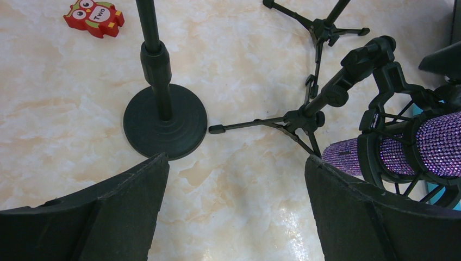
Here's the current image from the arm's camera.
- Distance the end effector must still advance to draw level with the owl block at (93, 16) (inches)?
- 10.5 inches
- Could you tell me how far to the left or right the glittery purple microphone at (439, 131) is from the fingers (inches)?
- 5.3 inches to the right
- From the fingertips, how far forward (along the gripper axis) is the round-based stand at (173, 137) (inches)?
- 4.2 inches
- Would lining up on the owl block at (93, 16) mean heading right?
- nope
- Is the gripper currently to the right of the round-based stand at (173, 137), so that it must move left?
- yep
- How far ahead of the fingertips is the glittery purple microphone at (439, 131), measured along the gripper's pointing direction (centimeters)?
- 1.7 centimeters
